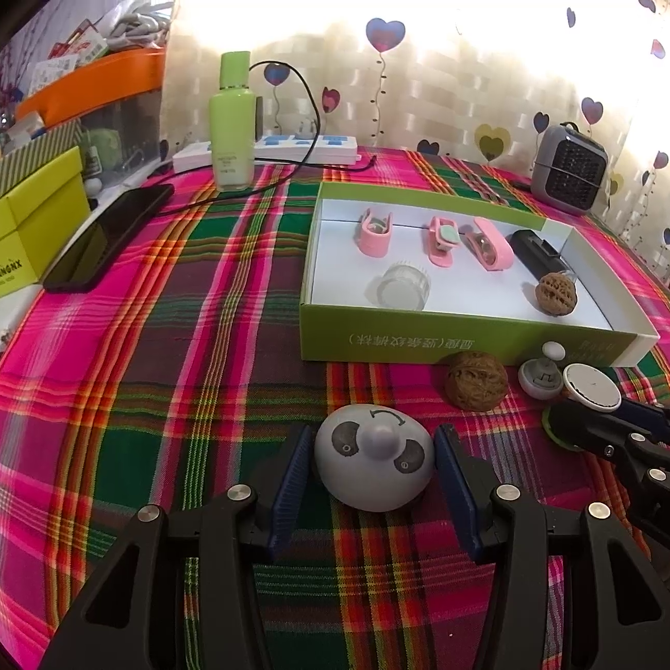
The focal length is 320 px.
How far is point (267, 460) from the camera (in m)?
0.091
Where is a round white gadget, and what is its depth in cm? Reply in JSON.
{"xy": [373, 454], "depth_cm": 10.4}
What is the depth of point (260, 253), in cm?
20.4
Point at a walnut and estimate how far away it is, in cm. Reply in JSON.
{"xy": [476, 375], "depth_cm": 13.2}
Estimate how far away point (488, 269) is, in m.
0.223
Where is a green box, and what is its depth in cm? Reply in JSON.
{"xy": [362, 333], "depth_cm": 13.7}
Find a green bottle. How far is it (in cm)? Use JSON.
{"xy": [233, 103], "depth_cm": 20.7}
